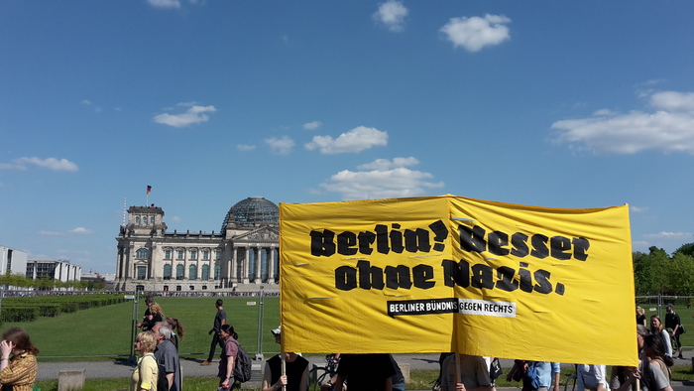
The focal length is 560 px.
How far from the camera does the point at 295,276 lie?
6.38 metres

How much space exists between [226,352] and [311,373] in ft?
9.75

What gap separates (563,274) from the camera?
20.1 feet

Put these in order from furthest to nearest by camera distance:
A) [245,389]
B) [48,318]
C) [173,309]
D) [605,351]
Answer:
[173,309] > [48,318] > [245,389] > [605,351]

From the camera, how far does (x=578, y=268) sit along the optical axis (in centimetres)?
614

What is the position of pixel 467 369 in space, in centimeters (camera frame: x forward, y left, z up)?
(624, -135, -195)

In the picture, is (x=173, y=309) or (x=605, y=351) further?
(x=173, y=309)

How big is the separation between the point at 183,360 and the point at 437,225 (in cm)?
1354

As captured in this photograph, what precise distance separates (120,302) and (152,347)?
220 ft

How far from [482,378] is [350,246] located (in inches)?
80.9

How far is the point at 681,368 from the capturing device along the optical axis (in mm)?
15930

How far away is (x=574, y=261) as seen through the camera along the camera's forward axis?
6.15 metres

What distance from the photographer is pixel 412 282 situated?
6.18 metres

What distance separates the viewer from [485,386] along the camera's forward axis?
6.09 m

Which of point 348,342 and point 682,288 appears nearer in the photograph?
point 348,342

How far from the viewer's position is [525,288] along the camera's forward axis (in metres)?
6.05

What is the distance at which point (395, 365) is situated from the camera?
7.19 meters

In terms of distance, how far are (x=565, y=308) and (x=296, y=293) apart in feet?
9.66

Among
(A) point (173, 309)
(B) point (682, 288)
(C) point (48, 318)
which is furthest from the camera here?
(B) point (682, 288)

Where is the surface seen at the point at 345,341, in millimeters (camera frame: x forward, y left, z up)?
(6129, 16, -1609)

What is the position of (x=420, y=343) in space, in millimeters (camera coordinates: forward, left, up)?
(5992, -794, -1594)

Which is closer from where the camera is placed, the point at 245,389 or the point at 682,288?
the point at 245,389

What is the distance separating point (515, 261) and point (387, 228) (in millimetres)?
1450
